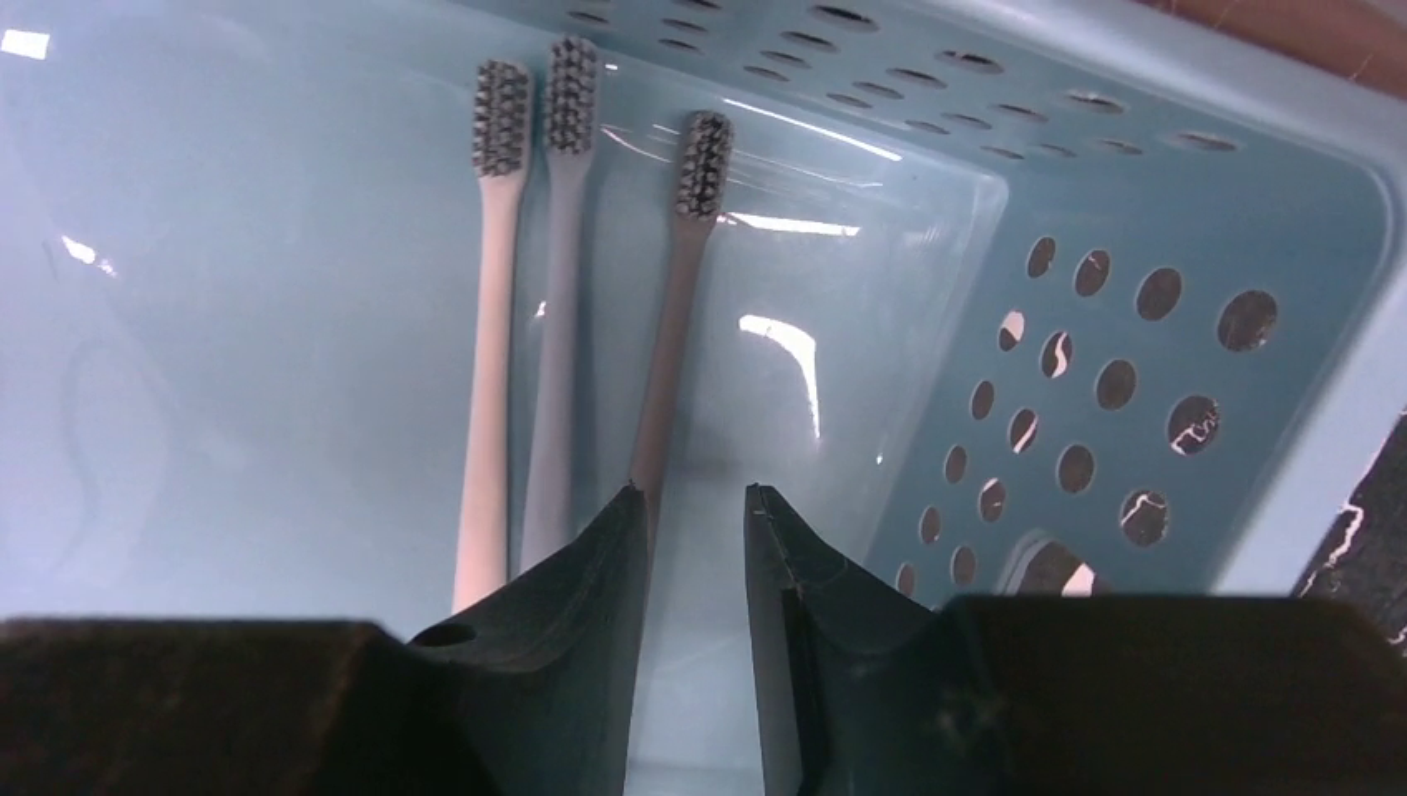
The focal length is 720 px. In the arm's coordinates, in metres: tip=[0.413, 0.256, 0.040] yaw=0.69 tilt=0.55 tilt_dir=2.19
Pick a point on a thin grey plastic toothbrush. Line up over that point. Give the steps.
Thin grey plastic toothbrush: pixel (569, 108)
Going straight down, the gripper lands at: (666, 463)
Gap right in the image ≈ -0.016 m
Gap up in the image ≈ 0.074 m
Image right, in the arm's axes = (cos(yaw), sin(yaw)) = (cos(0.69), sin(0.69)) = (0.771, 0.637)
Image up, in the arm's axes = (-sin(yaw), cos(yaw)) = (-0.637, 0.771)
Move = gap right × image right + gap up × image up = -0.016 × (0.771, 0.637) + 0.074 × (-0.637, 0.771) = (-0.059, 0.047) m
New position = tip + move = (0.413, 0.256) + (-0.059, 0.047) = (0.354, 0.303) m
Length of the move = √((-0.059)² + 0.047²) = 0.075 m
Lined up before moving (within 0.02 m)? 0.075 ≥ 0.02, so no
